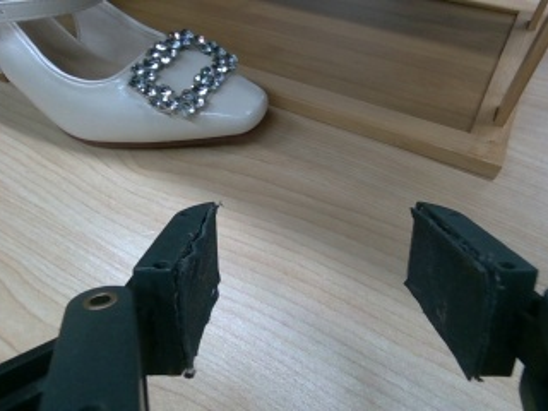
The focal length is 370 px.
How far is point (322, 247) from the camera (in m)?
0.168
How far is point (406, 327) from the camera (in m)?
0.143
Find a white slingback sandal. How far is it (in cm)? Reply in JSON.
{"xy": [134, 86], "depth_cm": 18.4}
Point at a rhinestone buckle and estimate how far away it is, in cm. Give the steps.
Pixel: (175, 103)
Endpoints: (153, 48), (210, 95)
Apparent span = sqrt((210 - 153)**2 + (95 - 48)**2) = 74 px
True span ~ 3.9 cm
Depth = focal length * true span / apparent span = 370 * 3.9 / 74 = 19.5 cm
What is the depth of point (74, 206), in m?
0.186
